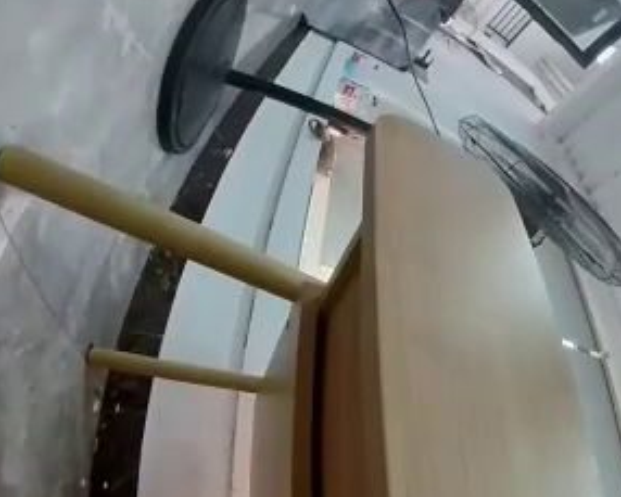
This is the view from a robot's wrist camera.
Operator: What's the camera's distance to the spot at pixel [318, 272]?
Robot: Approximately 1299 millimeters
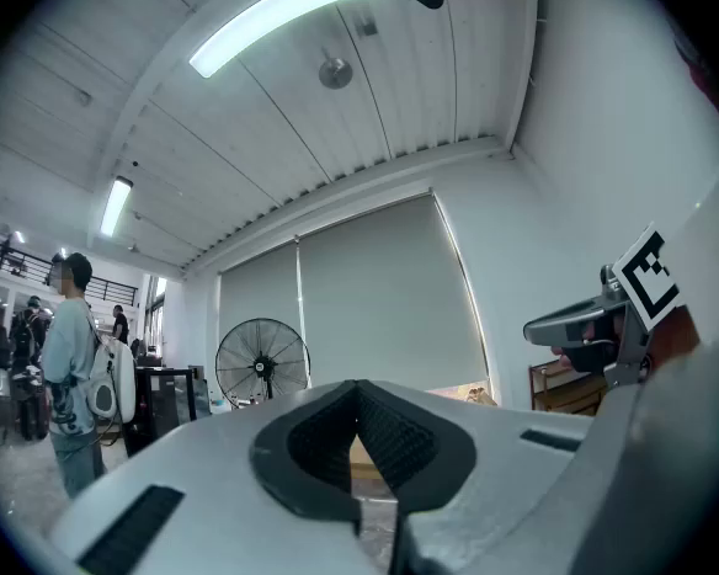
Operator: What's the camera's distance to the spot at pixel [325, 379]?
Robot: Approximately 1774 millimeters
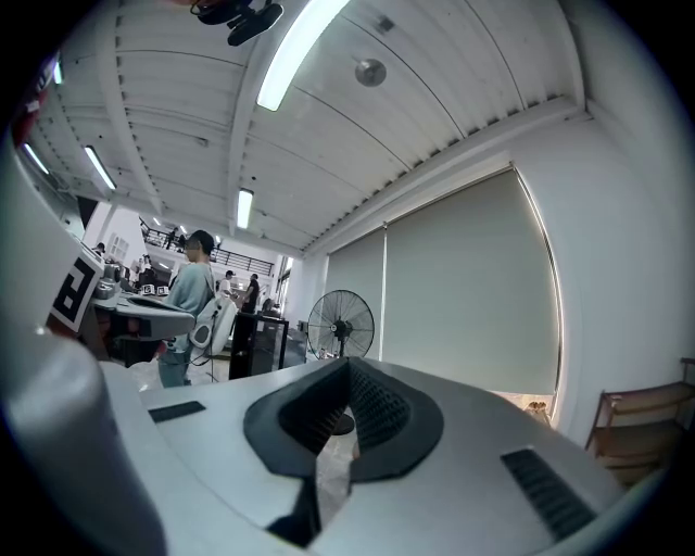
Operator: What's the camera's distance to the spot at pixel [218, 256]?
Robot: Approximately 5028 millimeters
